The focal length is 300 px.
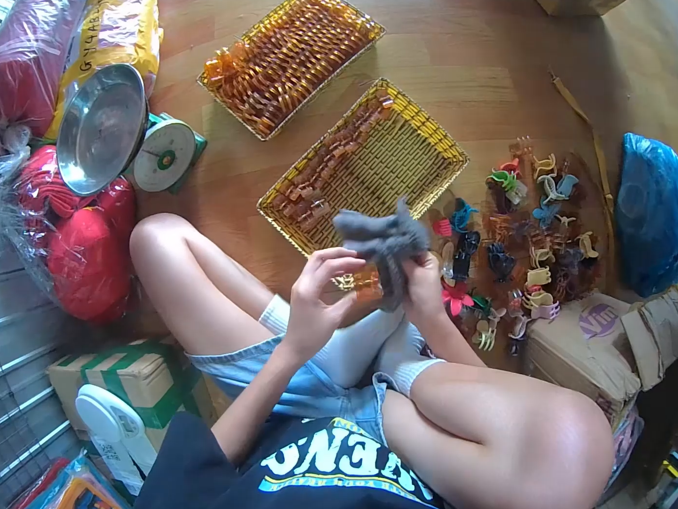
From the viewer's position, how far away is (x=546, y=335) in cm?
45.1

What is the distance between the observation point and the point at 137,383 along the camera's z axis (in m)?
0.350

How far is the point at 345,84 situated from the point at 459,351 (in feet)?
1.608

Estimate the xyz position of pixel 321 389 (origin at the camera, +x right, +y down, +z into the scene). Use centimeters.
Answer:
(-2.7, 21.5, 44.1)

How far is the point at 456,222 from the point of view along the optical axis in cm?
50.1

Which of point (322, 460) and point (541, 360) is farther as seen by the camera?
point (541, 360)

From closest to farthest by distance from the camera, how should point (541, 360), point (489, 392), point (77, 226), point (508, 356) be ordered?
point (489, 392)
point (77, 226)
point (541, 360)
point (508, 356)

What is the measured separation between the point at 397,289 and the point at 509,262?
0.229m

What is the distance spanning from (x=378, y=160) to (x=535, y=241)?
34.7 cm

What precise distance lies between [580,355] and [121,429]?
0.782m

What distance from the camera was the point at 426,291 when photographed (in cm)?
37.7

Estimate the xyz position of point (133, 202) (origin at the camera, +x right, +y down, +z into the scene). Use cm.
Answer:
(-42.4, -10.8, 50.6)

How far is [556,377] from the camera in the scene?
0.363m

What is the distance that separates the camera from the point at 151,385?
37.6 cm

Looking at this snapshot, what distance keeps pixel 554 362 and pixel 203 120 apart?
2.594 ft

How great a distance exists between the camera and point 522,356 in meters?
0.513

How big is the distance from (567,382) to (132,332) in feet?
2.773

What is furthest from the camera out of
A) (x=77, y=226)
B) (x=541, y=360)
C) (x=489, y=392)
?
(x=541, y=360)

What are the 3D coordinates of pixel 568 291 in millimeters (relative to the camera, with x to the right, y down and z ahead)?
(508, 83, 515)

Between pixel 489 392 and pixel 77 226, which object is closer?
pixel 489 392

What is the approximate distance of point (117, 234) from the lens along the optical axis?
1.513 ft

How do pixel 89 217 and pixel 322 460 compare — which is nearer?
pixel 322 460

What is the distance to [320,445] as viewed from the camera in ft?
0.890
